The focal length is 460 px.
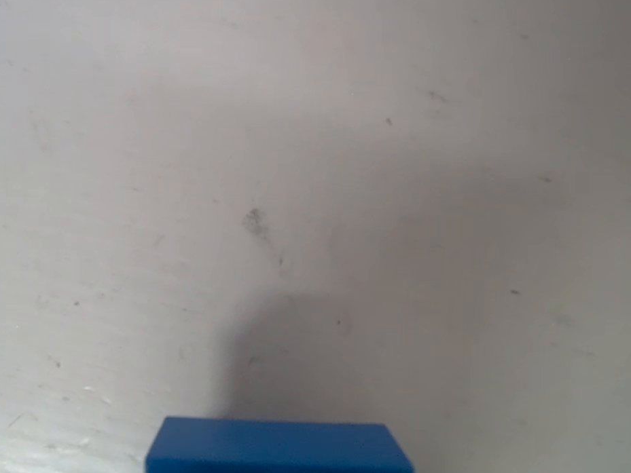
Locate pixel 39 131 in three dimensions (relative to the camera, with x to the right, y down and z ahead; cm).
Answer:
(-5.9, -2.0, 9.4)

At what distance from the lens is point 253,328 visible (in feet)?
0.34

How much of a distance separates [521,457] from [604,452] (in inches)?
0.84

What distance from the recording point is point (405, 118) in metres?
0.11

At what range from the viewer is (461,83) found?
4.32 inches

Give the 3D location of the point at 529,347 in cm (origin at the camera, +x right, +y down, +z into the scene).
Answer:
(5.1, 2.5, 11.3)

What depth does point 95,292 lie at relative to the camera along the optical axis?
97 millimetres

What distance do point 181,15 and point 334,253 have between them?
0.188 feet

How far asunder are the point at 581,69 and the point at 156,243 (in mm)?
102

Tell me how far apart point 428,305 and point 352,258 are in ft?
0.07

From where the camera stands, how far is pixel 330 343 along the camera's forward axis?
106 mm

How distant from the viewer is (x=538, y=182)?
0.11 metres

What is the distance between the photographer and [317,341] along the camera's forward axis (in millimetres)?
105

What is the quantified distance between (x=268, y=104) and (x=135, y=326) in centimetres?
5.4

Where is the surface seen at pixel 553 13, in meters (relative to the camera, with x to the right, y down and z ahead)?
(0.051, -0.045, 0.113)

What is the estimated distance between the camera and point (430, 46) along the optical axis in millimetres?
108

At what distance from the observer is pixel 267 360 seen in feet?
0.34
